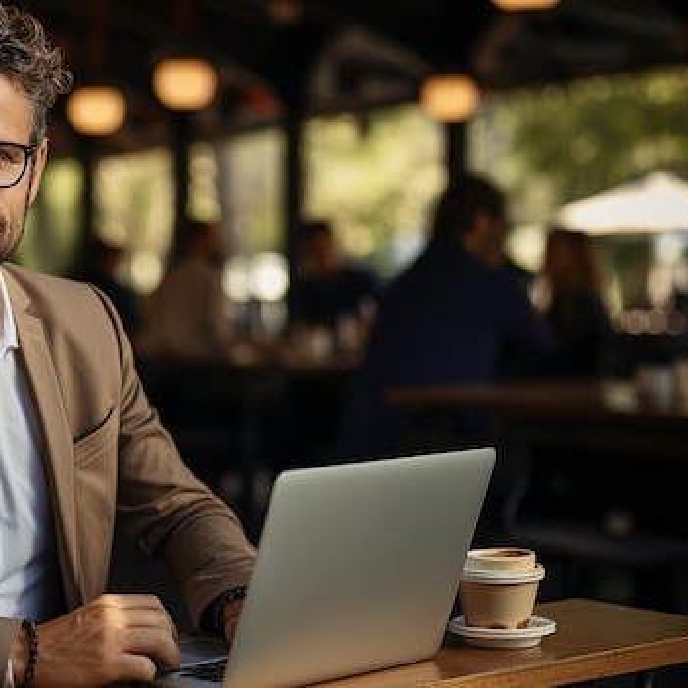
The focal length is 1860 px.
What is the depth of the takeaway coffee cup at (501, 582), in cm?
212.5
